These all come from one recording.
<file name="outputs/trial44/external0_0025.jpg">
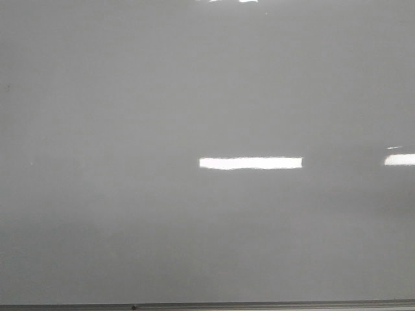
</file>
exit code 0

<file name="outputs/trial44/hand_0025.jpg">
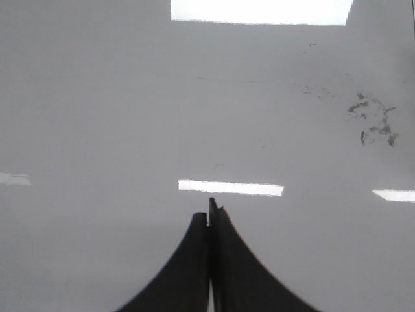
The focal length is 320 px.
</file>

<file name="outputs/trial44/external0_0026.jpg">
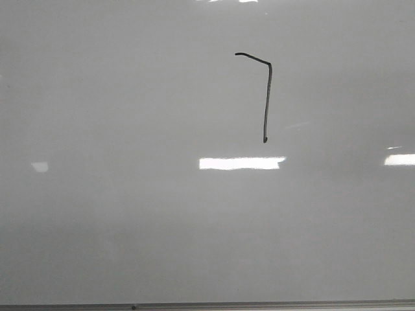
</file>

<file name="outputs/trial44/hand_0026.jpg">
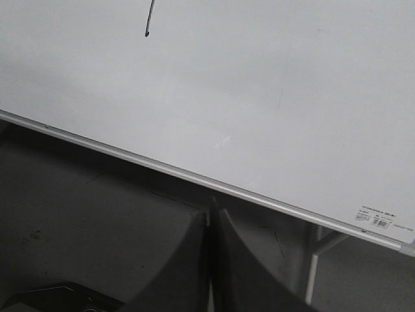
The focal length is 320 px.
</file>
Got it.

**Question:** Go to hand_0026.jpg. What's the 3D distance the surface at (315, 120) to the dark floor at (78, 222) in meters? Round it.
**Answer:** 0.98 meters

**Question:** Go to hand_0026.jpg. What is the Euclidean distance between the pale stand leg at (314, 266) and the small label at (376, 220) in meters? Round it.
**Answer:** 0.64 meters

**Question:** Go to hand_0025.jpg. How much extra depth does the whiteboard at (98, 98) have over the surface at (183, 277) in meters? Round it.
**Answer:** 0.28 meters

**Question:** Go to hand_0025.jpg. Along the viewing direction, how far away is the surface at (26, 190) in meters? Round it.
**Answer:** 0.34 meters

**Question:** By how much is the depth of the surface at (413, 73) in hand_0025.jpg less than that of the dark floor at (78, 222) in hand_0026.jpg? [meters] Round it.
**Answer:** 0.78 meters

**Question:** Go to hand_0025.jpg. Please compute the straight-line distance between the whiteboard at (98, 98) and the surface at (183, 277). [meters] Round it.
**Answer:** 0.32 meters

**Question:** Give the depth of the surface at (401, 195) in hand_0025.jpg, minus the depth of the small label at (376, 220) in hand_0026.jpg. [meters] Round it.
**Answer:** -0.12 meters

